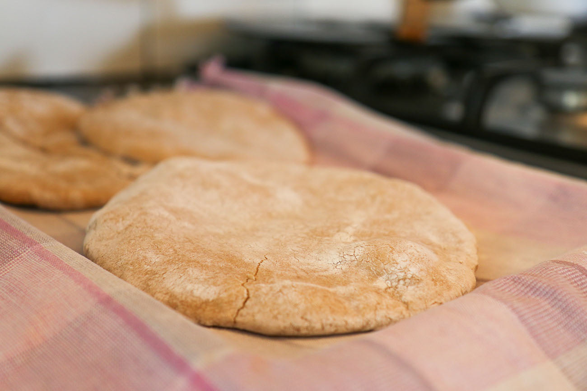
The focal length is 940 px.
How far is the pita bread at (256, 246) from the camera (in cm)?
51.2
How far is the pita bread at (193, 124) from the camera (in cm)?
71.0
